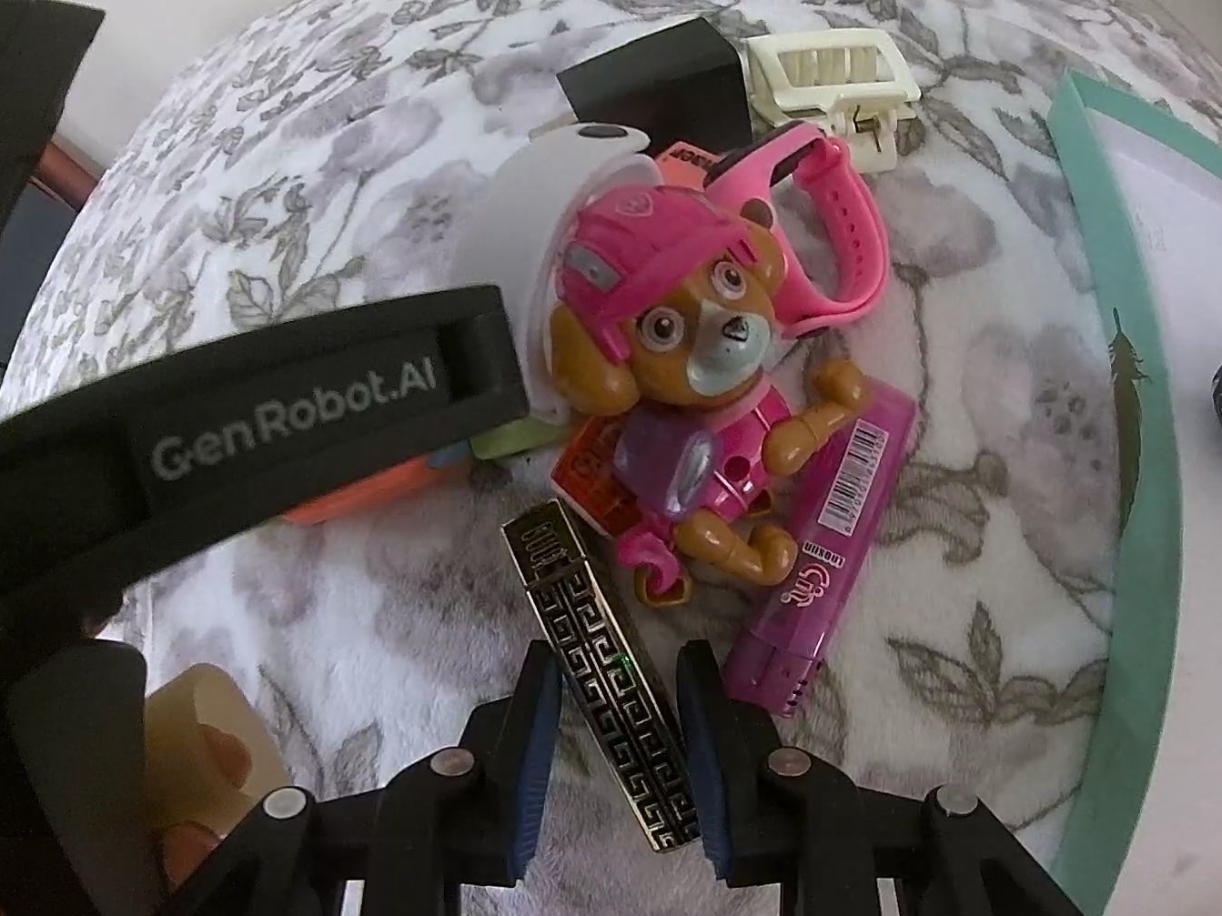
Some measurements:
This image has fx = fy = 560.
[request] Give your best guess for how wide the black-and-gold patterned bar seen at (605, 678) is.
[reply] roughly 0.017 meters
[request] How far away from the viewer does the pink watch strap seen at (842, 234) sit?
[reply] roughly 0.134 meters
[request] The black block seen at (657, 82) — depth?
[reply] roughly 0.123 meters
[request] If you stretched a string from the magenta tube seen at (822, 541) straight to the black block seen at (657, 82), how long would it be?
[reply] roughly 0.131 meters
